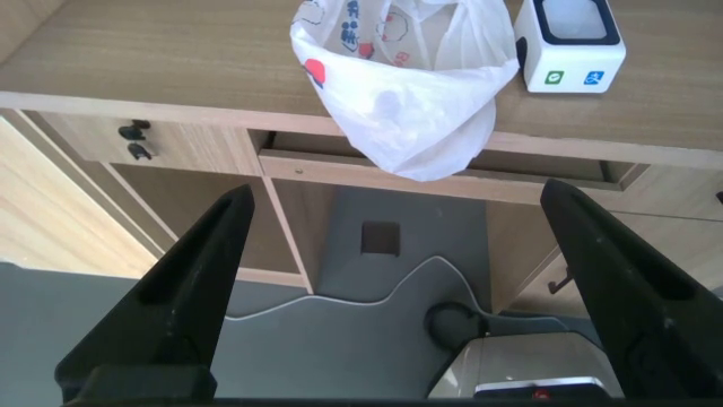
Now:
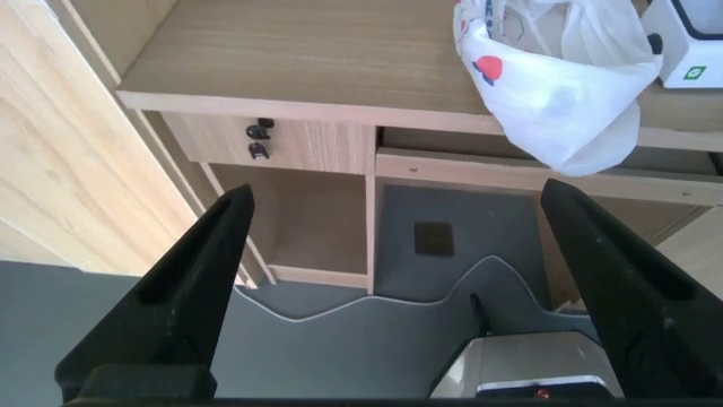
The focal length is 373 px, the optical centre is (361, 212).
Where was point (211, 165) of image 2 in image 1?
[113, 165]
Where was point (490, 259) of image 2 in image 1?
[435, 260]
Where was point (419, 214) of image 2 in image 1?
[368, 214]
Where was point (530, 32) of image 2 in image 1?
[413, 33]
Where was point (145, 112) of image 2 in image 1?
[25, 112]
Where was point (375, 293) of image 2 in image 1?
[316, 292]
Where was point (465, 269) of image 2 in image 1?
[409, 270]
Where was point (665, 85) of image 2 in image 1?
[529, 89]
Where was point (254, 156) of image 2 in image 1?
[137, 157]
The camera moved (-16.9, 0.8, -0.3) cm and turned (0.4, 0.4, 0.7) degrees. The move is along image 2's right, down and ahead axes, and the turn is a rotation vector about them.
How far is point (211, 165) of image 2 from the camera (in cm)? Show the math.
In image 1: (113, 165)
Lens distortion: small
With the camera's turn undone = (113, 165) rotated by (-0.4, -0.4, -0.7) degrees = (109, 170)
Disparity in x = 109 - 211 = -102 px
Pixels from centre = 109 - 361 = -252 px
Depth = (focal length * move right - pixels from centre * move ahead) / disparity = (373 * (-16.9) - (-252) * (-0.3)) / (-102) = (-6303.7 - 75.6) / (-102) = -6379.3 / (-102) = 62.5 cm
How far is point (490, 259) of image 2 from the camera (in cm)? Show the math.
In image 1: (435, 260)
Lens distortion: small
With the camera's turn undone = (435, 260) rotated by (-0.4, -0.4, -0.7) degrees = (433, 262)
Disparity in x = 433 - 490 = -57 px
Pixels from centre = 433 - 361 = 72 px
Depth = (focal length * move right - pixels from centre * move ahead) / disparity = (373 * (-16.9) - 72 * (-0.3)) / (-57) = (-6303.7 - (-21.6)) / (-57) = -6282.1 / (-57) = 110.2 cm
